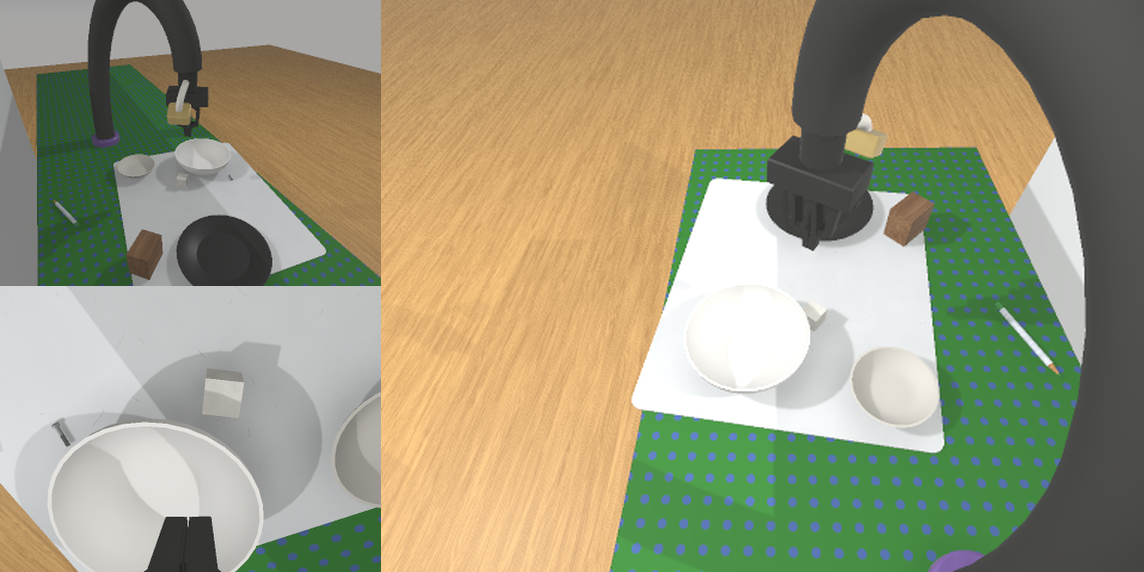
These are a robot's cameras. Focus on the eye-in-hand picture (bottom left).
Input: Which one's further back, the surface at 356,559 or the surface at 79,449?
Output: The surface at 356,559
Input: Which one's further back, the bolt near 61,433 or the surface at 371,360?
Output: The bolt near 61,433
Input: Which one's further back, the bowl near 147,486 or the block near 222,393?
Output: The bowl
Input: Give the depth of the surface at 66,338 relative to the camera. (Unit: millimeters)
Output: 240 mm
Input: Tell me the distance from the viewpoint to the surface at 306,331. (Unit: millimeters)
Output: 224 mm
Input: I want to know how far the surface at 133,337 is from the camera. (Unit: millimeters)
Output: 236 mm
Input: Is distance camera to the surface at 14,343 smaller than 150 mm?
Output: Nope
